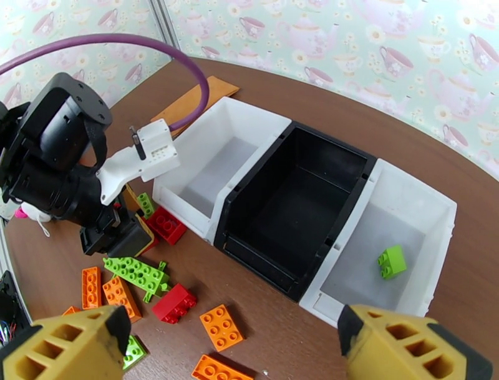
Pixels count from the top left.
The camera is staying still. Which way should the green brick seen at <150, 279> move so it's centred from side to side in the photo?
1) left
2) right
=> 2) right
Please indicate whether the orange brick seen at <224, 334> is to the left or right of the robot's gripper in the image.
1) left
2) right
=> 1) left
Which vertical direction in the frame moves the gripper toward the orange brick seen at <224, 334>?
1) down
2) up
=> 1) down
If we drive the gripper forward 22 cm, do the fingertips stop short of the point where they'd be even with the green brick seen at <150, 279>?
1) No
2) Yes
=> 1) No
